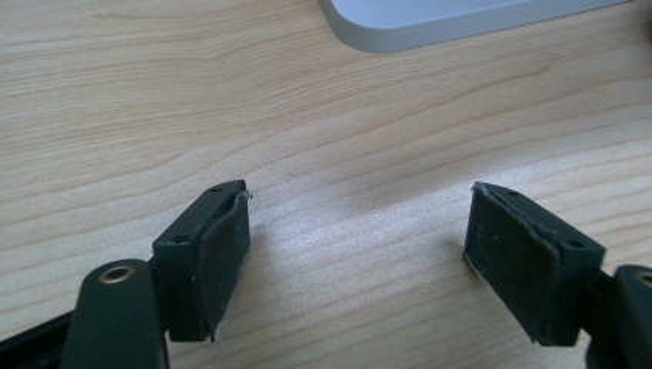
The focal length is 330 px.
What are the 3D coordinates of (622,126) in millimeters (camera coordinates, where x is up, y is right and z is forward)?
(23, 115, 129)

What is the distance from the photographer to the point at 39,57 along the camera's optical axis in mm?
148

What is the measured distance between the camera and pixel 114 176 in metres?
0.119

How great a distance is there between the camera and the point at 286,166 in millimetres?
121

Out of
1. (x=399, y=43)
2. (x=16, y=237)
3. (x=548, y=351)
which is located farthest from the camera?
(x=399, y=43)

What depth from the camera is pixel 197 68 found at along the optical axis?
0.476 feet

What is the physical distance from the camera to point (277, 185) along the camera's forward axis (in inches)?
4.60

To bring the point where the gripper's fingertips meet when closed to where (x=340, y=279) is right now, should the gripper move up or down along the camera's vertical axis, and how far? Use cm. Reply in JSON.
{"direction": "down", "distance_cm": 2.1}

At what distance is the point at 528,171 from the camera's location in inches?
4.70

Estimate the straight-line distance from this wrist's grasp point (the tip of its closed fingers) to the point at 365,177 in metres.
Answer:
0.012

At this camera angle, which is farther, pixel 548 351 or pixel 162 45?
pixel 162 45

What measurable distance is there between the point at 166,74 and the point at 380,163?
9.9cm

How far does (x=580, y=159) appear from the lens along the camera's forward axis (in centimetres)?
12.2

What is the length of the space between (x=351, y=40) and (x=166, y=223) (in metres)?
0.108

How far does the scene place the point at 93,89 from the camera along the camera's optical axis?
0.139 metres

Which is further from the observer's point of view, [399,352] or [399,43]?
[399,43]

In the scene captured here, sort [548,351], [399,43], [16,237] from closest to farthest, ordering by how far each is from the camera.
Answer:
[548,351] < [16,237] < [399,43]

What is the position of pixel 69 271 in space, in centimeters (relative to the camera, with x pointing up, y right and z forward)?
(-2.7, -7.9, 10.2)

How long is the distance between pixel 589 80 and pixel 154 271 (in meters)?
0.176

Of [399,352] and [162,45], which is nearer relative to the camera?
[399,352]

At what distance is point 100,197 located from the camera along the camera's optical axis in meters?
0.114

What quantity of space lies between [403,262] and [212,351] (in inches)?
2.38

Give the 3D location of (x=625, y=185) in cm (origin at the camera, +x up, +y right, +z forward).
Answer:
(0.0, 10.5, 11.6)

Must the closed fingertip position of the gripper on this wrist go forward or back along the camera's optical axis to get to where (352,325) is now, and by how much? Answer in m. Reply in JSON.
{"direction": "back", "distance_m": 0.019}

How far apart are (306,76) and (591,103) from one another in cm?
11.7

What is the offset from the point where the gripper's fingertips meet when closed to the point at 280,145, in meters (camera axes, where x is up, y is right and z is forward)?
(0.022, -0.027, 0.012)
